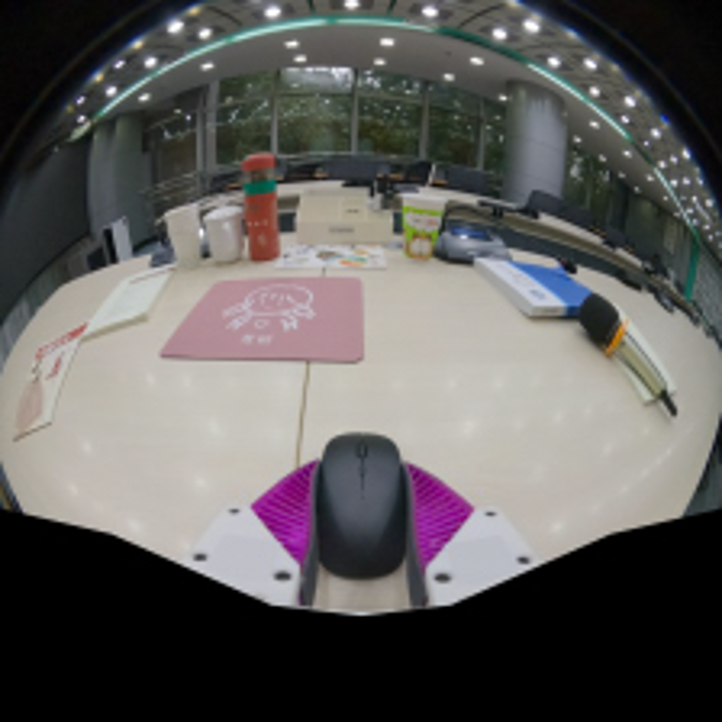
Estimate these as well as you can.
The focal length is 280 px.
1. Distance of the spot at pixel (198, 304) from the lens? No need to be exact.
about 39 centimeters
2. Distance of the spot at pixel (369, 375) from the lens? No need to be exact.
about 28 centimeters
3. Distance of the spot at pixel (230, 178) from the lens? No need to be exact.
about 344 centimeters
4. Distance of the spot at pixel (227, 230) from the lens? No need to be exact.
about 46 centimeters
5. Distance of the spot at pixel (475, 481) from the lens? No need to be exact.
about 19 centimeters
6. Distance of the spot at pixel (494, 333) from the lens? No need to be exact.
about 35 centimeters
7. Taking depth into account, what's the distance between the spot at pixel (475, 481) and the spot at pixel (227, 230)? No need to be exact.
about 56 centimeters
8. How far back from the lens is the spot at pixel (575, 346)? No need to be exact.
about 34 centimeters
